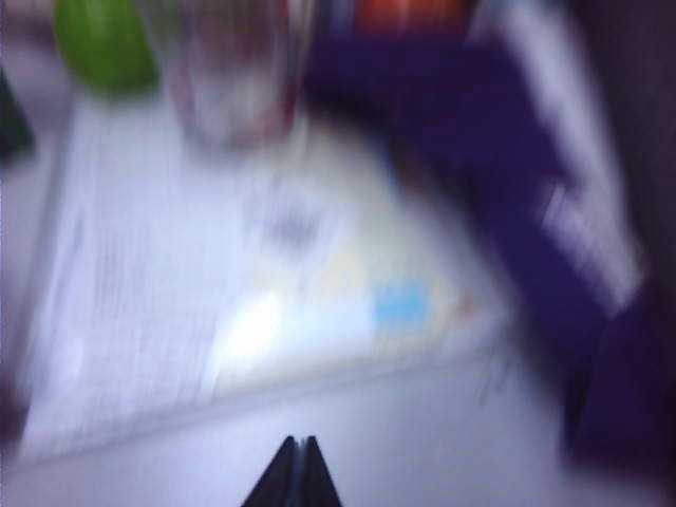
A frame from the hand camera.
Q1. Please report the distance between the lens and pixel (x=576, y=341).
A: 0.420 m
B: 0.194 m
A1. B: 0.194 m

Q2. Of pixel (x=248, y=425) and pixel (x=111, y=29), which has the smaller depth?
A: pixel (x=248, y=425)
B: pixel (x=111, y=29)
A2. A: pixel (x=248, y=425)

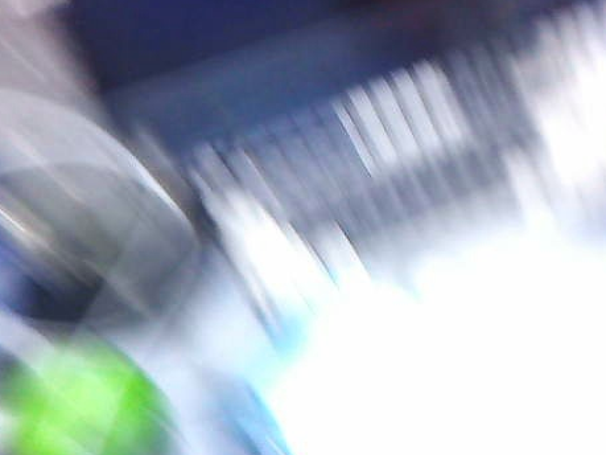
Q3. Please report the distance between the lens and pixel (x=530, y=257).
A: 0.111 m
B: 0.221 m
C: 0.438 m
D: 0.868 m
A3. C: 0.438 m

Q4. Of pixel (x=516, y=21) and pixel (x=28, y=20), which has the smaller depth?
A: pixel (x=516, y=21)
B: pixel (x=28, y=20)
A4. B: pixel (x=28, y=20)

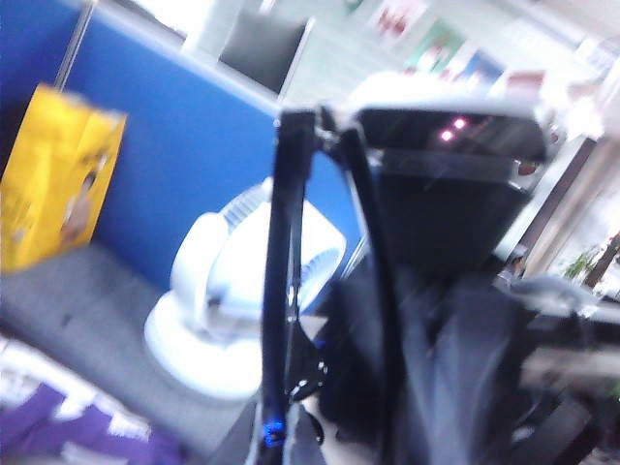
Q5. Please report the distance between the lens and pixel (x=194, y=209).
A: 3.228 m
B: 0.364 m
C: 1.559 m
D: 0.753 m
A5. D: 0.753 m

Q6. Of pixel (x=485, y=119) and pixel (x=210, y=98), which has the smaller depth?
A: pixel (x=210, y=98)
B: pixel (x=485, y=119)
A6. B: pixel (x=485, y=119)

